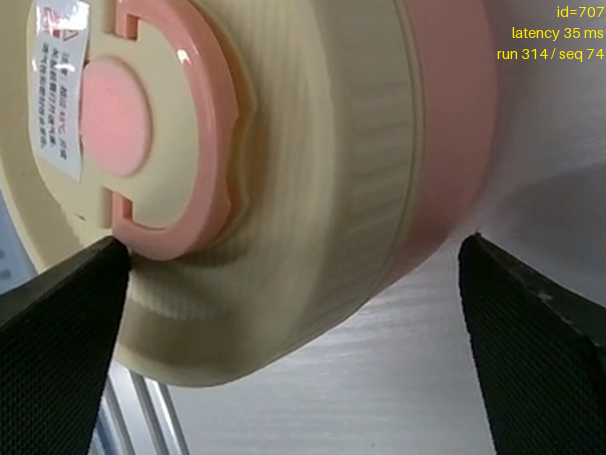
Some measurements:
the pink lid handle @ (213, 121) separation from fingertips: 2 inches
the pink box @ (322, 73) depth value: 4 inches
